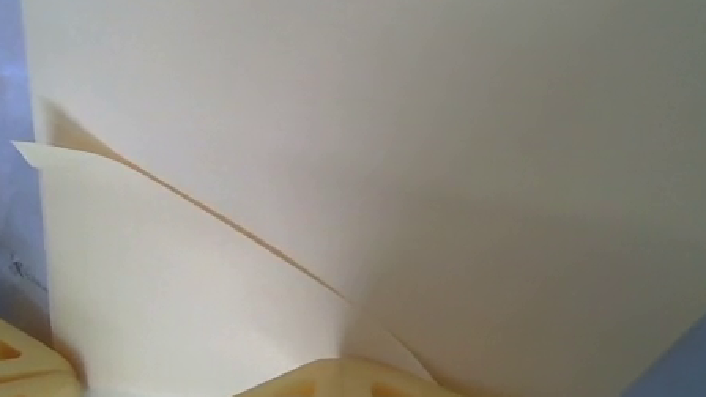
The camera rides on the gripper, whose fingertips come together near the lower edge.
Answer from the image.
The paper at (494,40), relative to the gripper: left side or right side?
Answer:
Hmm, right.
